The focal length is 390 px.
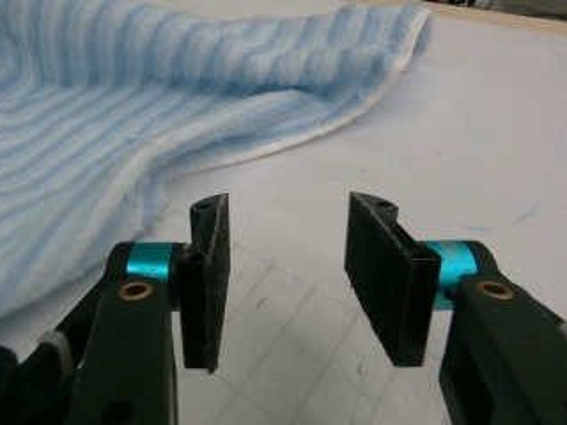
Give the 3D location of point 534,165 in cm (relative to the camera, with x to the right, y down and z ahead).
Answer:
(12.0, -2.3, 19.6)

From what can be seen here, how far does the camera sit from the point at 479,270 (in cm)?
7.9

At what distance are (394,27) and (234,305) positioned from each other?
0.593 feet

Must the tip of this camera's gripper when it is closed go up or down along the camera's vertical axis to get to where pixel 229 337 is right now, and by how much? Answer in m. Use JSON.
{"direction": "down", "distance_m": 0.039}

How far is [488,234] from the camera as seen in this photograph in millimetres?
170

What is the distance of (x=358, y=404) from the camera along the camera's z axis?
126 mm

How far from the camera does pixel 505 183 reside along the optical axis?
0.189 meters

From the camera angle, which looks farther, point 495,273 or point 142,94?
point 142,94

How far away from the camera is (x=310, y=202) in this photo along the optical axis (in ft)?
0.604

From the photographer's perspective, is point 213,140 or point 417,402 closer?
point 417,402

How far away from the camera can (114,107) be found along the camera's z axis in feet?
0.792

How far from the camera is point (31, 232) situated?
162mm

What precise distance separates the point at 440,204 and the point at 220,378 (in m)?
0.121

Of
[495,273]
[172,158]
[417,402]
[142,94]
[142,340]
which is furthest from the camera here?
[142,94]

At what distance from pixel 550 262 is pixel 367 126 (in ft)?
0.355

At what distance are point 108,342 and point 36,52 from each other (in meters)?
0.279

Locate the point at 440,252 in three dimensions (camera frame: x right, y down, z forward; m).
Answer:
(0.032, 0.008, 0.082)

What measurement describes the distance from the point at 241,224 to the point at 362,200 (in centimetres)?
8.7

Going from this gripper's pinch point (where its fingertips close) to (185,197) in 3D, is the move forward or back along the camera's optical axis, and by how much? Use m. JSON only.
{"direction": "forward", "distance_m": 0.075}

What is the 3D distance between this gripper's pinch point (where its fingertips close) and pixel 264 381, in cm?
5.4

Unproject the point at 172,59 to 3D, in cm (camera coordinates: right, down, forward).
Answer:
(-7.0, -9.6, 23.6)

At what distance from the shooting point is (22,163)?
0.663ft

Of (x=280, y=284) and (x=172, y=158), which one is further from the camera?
(x=172, y=158)

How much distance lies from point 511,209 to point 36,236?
0.208 metres

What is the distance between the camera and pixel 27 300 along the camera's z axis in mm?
149

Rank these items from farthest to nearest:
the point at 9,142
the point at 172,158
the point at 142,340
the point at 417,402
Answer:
the point at 9,142 > the point at 172,158 > the point at 417,402 > the point at 142,340

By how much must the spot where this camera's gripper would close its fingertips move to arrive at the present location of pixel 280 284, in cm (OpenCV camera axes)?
(0.0, 2.2, 4.2)
